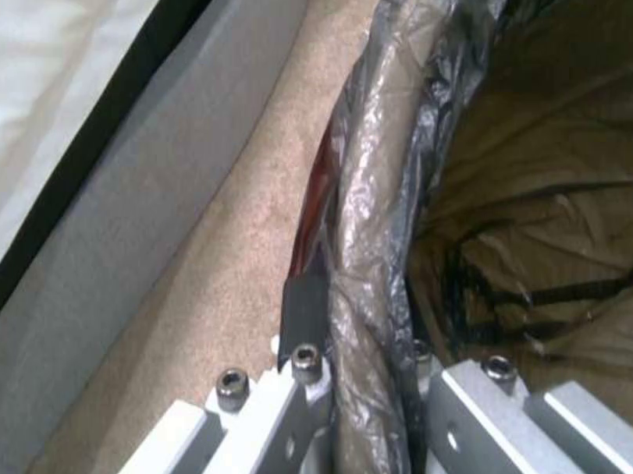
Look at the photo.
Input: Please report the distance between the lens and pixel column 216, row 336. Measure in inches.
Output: 22.0in or so.
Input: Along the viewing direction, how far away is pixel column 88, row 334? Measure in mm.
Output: About 502mm from the camera.
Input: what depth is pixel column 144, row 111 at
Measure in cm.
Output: About 49.8cm from the camera.
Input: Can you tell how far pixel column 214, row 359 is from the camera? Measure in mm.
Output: Around 542mm.
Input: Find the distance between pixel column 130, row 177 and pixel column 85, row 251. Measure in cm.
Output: It's about 8.9cm.
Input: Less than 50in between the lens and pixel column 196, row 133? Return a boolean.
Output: true
